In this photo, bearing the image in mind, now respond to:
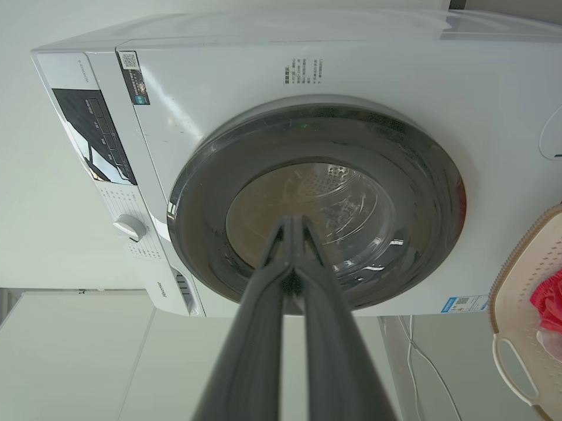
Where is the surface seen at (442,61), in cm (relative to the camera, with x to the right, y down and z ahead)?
(20.1, -18.6, 34.9)

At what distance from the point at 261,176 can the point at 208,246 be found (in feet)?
0.599

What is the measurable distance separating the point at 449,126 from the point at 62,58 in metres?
0.524

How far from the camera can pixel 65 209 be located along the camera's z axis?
1.151 m

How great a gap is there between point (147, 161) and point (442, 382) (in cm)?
117.0

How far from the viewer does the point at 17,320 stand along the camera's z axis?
1404 mm

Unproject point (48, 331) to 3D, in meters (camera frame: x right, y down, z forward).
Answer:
(-1.095, 0.569, 1.353)

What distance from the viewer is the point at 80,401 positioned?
113.4cm

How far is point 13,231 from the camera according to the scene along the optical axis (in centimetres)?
123.1

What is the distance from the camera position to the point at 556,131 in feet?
1.324

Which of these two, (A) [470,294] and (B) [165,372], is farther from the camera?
(B) [165,372]

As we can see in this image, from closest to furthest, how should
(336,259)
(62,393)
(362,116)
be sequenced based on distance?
(362,116), (336,259), (62,393)

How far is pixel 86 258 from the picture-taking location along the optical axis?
1.331 metres

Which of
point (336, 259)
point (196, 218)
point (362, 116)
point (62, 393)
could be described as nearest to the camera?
point (362, 116)

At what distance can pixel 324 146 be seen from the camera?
0.385 metres

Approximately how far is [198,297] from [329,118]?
1.686ft

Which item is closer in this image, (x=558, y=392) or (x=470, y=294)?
(x=558, y=392)

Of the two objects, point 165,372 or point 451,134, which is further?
point 165,372

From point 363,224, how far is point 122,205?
45.2cm

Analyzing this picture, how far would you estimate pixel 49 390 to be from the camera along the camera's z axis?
1.171m

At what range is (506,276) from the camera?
48.8 cm

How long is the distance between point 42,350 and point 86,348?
213 mm

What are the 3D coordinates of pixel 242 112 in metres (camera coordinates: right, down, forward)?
(-0.053, -0.134, 0.394)
